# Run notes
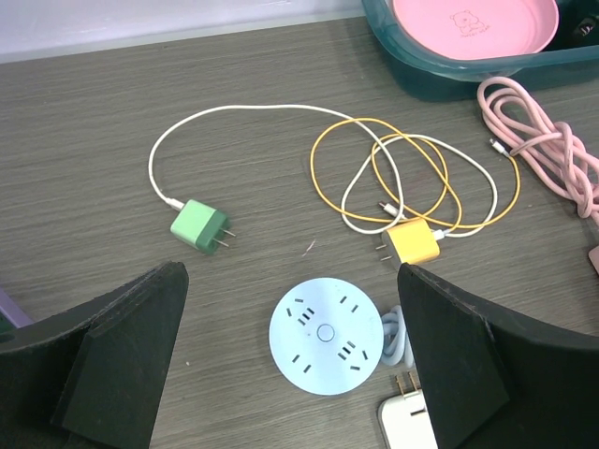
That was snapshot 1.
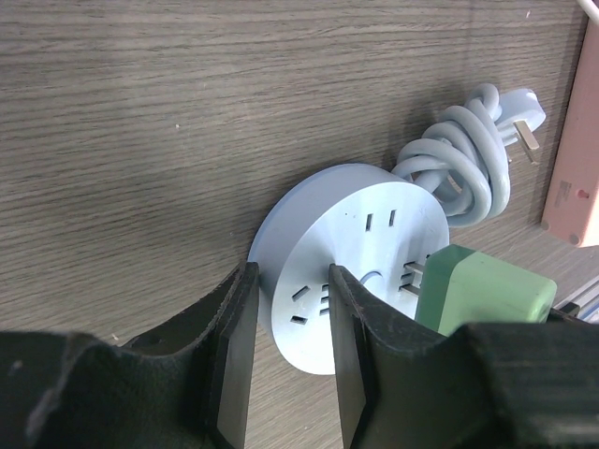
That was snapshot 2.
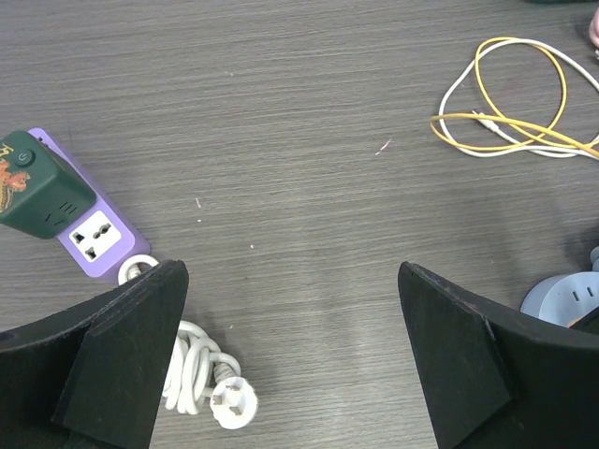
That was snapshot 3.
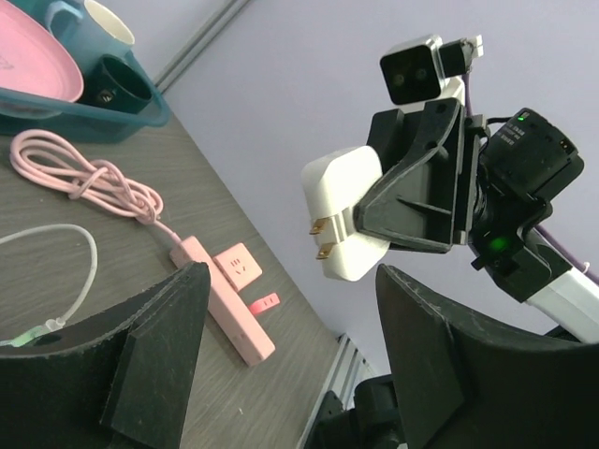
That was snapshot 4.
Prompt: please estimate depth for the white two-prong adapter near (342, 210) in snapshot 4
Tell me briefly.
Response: Roughly 178 millimetres from the viewpoint.

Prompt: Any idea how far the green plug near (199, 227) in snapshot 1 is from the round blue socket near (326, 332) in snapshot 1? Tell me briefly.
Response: That's roughly 156 millimetres.

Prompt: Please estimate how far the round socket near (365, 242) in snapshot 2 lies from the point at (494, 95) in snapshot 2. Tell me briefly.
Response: Close to 107 millimetres.

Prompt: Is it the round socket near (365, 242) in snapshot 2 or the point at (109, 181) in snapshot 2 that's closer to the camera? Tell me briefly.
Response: Should be the point at (109, 181) in snapshot 2.

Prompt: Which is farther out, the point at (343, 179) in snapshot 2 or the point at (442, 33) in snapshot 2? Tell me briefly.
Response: The point at (442, 33) in snapshot 2, it's more distant.

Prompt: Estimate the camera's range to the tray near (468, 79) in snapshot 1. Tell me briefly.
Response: The tray near (468, 79) in snapshot 1 sits about 413 millimetres away.

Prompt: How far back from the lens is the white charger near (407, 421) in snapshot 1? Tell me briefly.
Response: I'd estimate 308 millimetres.

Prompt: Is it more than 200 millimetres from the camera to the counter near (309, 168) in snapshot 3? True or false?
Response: True

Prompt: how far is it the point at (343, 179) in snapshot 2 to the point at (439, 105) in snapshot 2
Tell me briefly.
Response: Best guess: 88 millimetres.

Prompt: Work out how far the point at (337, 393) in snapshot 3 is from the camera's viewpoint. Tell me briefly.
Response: Maybe 302 millimetres.

